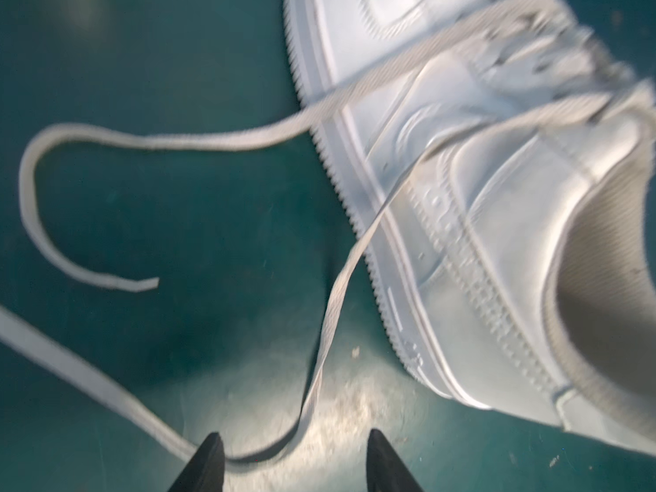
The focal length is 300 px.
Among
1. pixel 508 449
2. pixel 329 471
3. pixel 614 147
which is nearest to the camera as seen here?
pixel 614 147

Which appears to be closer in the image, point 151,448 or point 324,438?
point 151,448

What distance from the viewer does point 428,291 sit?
0.143 m

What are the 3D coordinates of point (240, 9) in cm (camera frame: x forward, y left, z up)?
(16.8, 5.0, 12.1)

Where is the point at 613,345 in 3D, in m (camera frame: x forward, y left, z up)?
(0.133, -0.116, -0.039)

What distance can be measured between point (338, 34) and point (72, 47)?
12.4 centimetres

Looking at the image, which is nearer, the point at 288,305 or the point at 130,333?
the point at 130,333

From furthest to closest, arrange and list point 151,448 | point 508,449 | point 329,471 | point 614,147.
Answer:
point 508,449
point 329,471
point 151,448
point 614,147

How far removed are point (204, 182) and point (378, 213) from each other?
9.0 centimetres

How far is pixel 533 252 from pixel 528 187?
0.067 feet

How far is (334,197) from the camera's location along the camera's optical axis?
6.99 inches

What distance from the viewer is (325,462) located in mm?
159

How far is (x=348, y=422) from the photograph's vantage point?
0.167m

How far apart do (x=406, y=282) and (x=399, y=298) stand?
0.042 ft

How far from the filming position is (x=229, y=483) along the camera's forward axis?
0.138 m

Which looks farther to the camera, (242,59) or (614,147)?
(242,59)

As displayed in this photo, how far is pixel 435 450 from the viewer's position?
0.189 m

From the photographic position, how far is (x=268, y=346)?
0.503 ft

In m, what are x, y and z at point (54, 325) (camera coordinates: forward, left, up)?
(0.117, 0.122, -0.033)

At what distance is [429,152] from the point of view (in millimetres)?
125

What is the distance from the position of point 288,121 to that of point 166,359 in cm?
13.3

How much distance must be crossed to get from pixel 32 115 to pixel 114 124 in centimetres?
3.2

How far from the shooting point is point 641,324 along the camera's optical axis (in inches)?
5.12
